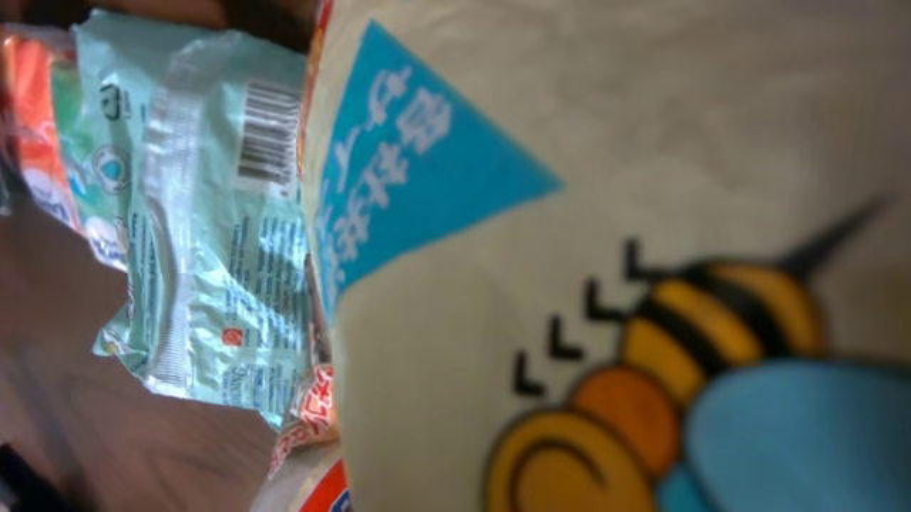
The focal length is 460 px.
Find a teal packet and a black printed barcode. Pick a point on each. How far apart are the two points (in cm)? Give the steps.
Teal packet: pixel (191, 90), depth ≈ 11.1 cm
Black printed barcode: pixel (274, 101), depth ≈ 11.2 cm
Gap across the image ≈ 2.0 cm
Depth gap = 11.2 − 11.1 = 0.1 cm
Straight-line distance = √(gap across the image² + depth gap²) = √(2.0² + 0.1²) = 2.0 cm
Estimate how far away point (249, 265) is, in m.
0.118
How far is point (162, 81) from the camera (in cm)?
11.2
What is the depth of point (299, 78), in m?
0.113
